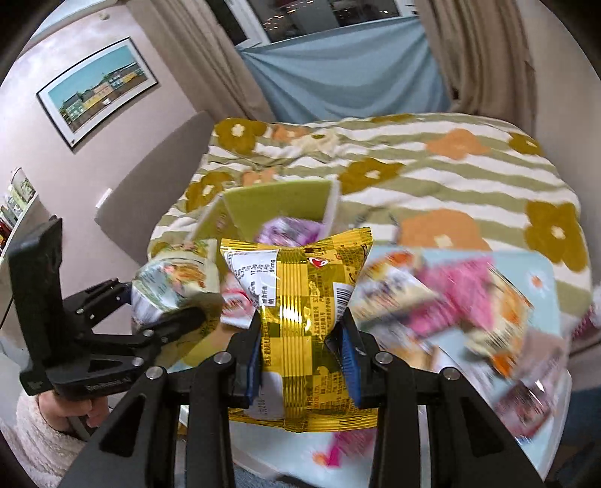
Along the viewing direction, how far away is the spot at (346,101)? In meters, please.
Roughly 1.24 m
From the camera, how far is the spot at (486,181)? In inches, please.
Roughly 22 in
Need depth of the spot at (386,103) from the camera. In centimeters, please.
Roughly 115 cm
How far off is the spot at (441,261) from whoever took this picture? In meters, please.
Roughly 0.31 m
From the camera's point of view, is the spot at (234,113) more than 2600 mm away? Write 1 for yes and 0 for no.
0
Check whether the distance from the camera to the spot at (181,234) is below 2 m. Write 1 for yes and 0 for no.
1
